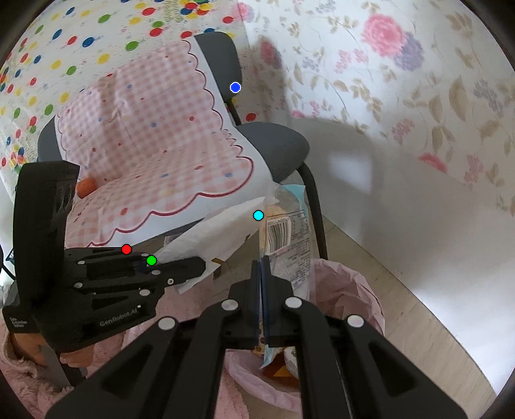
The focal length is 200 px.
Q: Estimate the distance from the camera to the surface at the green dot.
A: Roughly 147 mm.
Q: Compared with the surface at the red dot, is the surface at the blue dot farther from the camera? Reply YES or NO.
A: YES.
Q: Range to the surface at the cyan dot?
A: Roughly 181 mm.
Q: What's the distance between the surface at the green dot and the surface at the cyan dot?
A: Roughly 103 mm.
